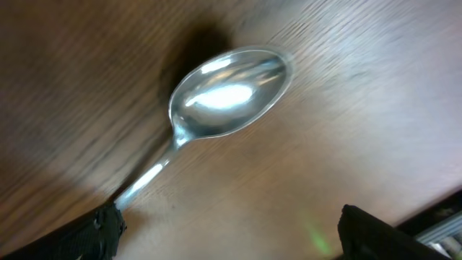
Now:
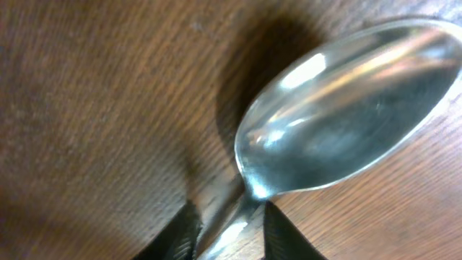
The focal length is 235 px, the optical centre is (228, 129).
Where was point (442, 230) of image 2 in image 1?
[277, 148]
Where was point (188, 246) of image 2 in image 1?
on the gripper
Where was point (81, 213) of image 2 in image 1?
out of view
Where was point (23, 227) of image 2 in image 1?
out of view
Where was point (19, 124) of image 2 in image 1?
out of view
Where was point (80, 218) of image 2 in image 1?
out of view
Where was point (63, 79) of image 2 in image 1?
out of view
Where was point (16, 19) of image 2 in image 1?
out of view
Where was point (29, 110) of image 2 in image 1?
out of view
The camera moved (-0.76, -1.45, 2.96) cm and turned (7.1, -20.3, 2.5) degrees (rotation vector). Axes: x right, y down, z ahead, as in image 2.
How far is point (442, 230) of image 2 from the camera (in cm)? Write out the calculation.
In image 1: (277, 148)
Lens distortion: small
Corrected for the turn = (277, 148) rotated by (-7.1, 20.3, -2.5) degrees = (379, 179)
Shift in x = 379 - 442 = -63 px
Pixels from centre = 379 - 228 = 151 px
Depth = (focal length × move right - pixels from centre × move ahead) / shift = (235 × (-0.76) - 151 × 2.96) / (-63) = (-178.6 - 446.96) / (-63) = -625.56 / (-63) = 9.9 cm
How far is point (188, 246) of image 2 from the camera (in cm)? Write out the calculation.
In image 1: it moves with the camera, so can't triangulate
Estimated depth ≈ 7.8 cm
